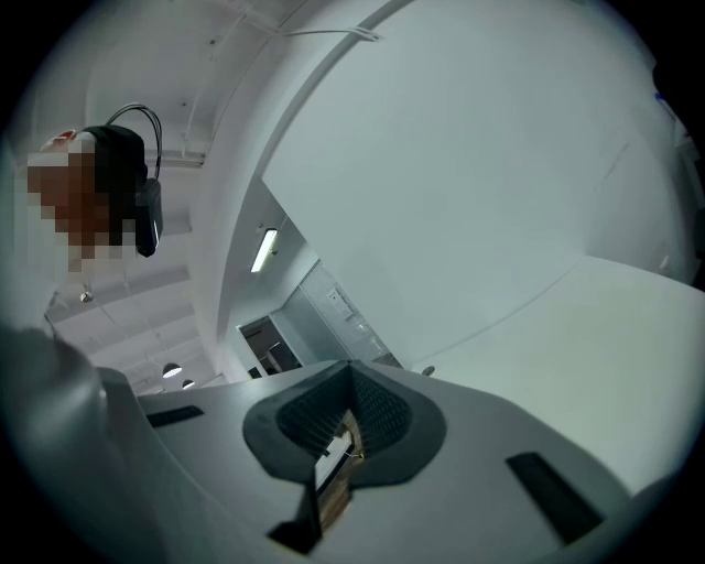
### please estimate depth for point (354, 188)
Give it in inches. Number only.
26.0

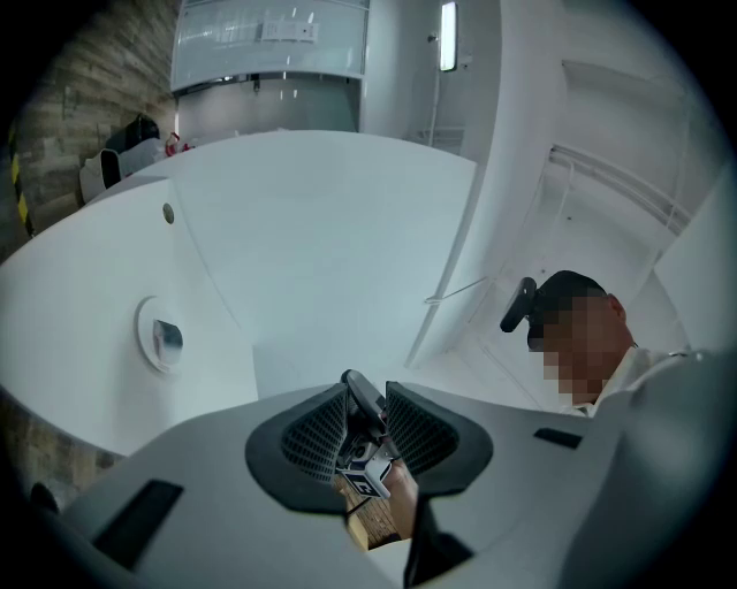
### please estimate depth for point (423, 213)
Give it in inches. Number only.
34.6

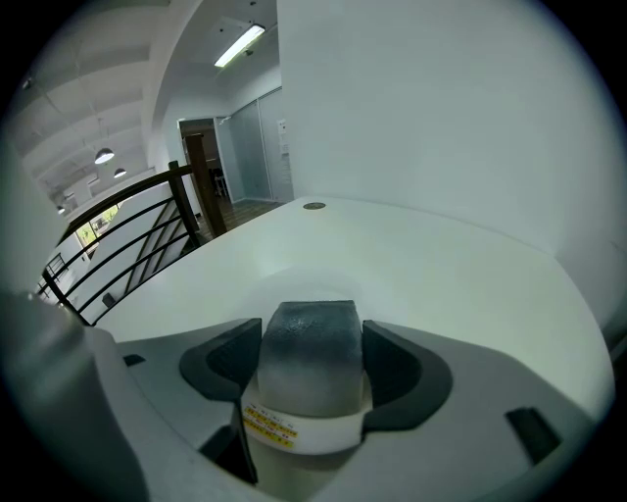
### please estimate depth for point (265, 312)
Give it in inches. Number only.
5.6

